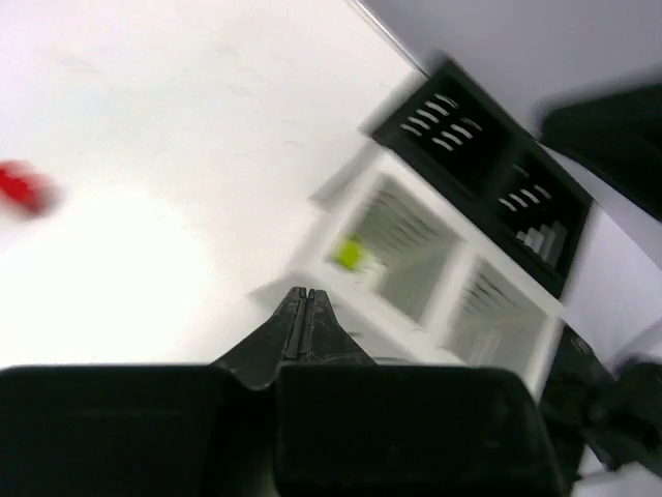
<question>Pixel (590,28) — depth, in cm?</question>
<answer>About 40.4 cm from the camera.</answer>
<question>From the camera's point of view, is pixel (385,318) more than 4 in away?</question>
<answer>yep</answer>
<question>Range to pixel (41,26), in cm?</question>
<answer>Approximately 32.3 cm.</answer>
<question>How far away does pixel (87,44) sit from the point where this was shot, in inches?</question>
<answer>13.2 in, roughly.</answer>
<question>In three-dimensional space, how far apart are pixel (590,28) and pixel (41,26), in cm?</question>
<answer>I'd say 50.3 cm.</answer>
